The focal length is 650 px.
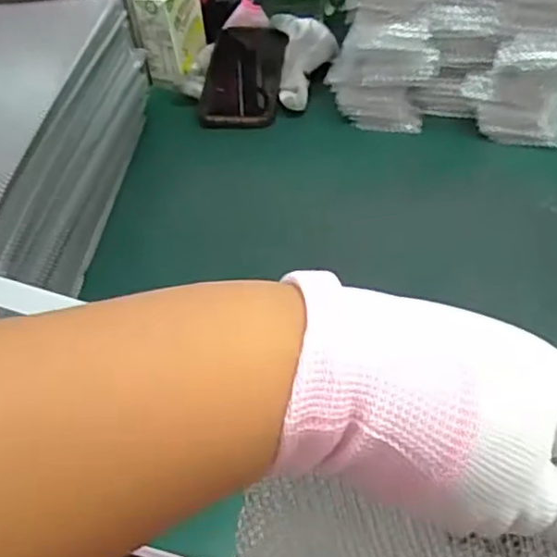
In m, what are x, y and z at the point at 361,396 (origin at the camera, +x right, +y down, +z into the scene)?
(0.022, 0.031, 0.170)

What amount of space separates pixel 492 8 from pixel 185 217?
0.331 metres

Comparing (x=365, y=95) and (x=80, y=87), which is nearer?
(x=80, y=87)

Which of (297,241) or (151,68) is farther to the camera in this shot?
(151,68)

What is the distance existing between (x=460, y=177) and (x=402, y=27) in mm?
147

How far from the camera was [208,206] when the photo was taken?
0.636m

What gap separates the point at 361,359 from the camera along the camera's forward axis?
0.580 feet

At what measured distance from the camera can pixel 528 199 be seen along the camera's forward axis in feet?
1.923

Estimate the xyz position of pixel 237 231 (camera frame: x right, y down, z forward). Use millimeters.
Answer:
(-39, -44, 625)

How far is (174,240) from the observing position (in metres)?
0.611

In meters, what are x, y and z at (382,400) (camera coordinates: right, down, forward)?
(0.027, 0.032, 0.171)

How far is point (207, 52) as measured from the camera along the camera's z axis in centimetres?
75.4

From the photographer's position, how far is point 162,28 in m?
0.696

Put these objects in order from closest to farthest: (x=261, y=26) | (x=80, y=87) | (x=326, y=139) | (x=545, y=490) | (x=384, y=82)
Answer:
(x=545, y=490) < (x=80, y=87) < (x=384, y=82) < (x=326, y=139) < (x=261, y=26)

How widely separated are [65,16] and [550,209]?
49.1 centimetres

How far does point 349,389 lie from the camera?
0.169 meters

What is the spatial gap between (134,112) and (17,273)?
26.2cm

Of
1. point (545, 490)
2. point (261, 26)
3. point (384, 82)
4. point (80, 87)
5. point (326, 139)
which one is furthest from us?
point (261, 26)

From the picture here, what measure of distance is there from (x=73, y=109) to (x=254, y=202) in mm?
188

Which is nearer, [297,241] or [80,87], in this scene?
[80,87]

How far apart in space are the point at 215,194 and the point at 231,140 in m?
0.076

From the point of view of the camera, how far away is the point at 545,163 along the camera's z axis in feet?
2.038

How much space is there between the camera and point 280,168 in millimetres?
665
